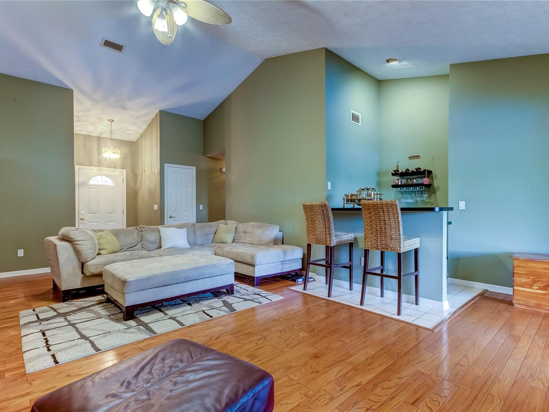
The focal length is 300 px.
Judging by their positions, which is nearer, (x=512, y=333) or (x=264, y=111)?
(x=512, y=333)

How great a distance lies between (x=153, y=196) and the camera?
22.9 ft

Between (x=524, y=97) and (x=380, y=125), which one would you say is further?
(x=380, y=125)

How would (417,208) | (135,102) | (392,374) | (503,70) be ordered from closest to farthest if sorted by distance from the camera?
(392,374)
(417,208)
(503,70)
(135,102)

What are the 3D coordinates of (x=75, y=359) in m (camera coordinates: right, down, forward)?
(-1.44, 1.11, 2.24)

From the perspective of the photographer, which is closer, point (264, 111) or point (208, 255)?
point (208, 255)

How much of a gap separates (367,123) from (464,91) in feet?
4.96

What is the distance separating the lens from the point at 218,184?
7.86 m

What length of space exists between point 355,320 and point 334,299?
65 cm

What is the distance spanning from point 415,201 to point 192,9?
426 cm

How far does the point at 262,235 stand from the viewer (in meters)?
4.95

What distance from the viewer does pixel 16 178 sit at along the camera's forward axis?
5060 millimetres

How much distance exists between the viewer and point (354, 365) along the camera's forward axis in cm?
207

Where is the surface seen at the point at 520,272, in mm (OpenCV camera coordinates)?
(2660, 714, 3169)

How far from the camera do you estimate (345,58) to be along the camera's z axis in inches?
183

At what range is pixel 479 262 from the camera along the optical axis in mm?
3936

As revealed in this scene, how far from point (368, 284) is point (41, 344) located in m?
3.33

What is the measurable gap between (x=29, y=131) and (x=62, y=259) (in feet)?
9.64

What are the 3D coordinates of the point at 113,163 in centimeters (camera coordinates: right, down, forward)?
(-412, -110, 788)

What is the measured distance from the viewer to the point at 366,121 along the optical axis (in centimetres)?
518

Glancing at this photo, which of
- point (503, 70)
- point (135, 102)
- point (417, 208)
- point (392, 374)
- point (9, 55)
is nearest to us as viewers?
point (392, 374)

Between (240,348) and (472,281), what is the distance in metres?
3.34

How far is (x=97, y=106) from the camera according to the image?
6.14m
